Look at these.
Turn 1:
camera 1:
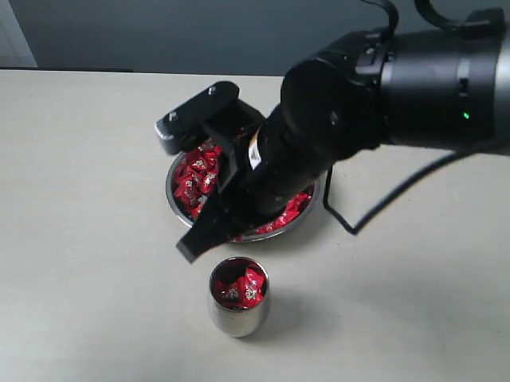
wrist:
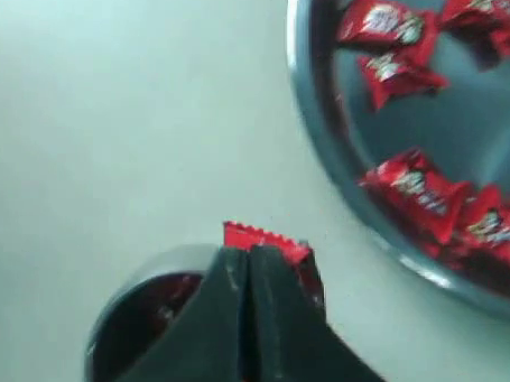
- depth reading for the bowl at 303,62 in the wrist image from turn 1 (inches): 8.9
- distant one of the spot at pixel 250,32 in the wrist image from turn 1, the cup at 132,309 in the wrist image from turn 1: spot at pixel 250,32 in the wrist image from turn 1
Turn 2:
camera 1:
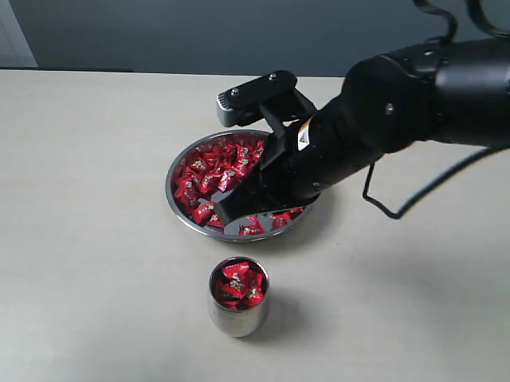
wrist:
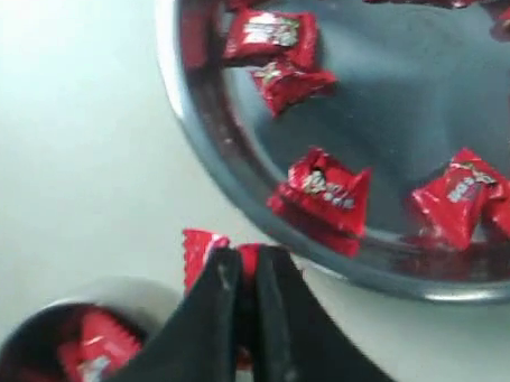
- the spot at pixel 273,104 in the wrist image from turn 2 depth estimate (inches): 9.9
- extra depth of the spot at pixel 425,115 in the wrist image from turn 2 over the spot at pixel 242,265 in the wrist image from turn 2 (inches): 5.7
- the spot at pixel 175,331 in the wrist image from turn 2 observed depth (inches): 3.3
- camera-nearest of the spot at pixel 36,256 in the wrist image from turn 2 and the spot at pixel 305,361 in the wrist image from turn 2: spot at pixel 305,361 in the wrist image from turn 2
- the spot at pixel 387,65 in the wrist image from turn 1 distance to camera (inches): 10.0
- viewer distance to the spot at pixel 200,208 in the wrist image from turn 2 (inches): 10.2
